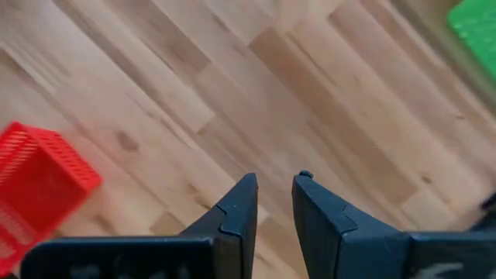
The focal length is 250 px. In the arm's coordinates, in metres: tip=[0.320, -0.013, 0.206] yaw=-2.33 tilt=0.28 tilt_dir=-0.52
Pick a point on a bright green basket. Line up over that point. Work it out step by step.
Bright green basket: pixel (473, 15)
Where the gripper would land: (272, 139)
Offset right in the image: about 0.239 m
Offset up in the image: about 0.150 m
Image right, in the arm's axes = (cos(yaw), sin(yaw)) = (cos(-2.33), sin(-2.33)) = (-0.688, -0.725)
Image up, in the arm's axes = (-sin(yaw), cos(yaw)) = (0.725, -0.688)
Move = offset right * image right + offset up * image up = 0.239 * (-0.688, -0.725) + 0.150 * (0.725, -0.688) = (-0.056, -0.276) m
Goal = tip + move = (0.320, -0.013) + (-0.056, -0.276) = (0.264, -0.289) m
Length of the move = sqrt((-0.056)^2 + (-0.276)^2) = 0.282 m
Lined up before moving (within 0.02 m)? 0.282 >= 0.02, so no
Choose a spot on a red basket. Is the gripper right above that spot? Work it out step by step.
Red basket: pixel (49, 180)
Where the gripper would land: (272, 139)
Offset right in the image: about -0.298 m
Offset up in the image: about -0.057 m
Image right, in the arm's axes = (cos(yaw), sin(yaw)) = (cos(-2.33), sin(-2.33)) = (-0.688, -0.725)
Image up, in the arm's axes = (-sin(yaw), cos(yaw)) = (0.725, -0.688)
Move = offset right * image right + offset up * image up = -0.298 * (-0.688, -0.725) + (-0.057) * (0.725, -0.688) = (0.164, 0.255) m
Goal = tip + move = (0.320, -0.013) + (0.164, 0.255) = (0.484, 0.242) m
Length of the move = sqrt(0.164^2 + 0.255^2) = 0.303 m
Lined up (within 0.02 m)? 0.303 >= 0.02, so no
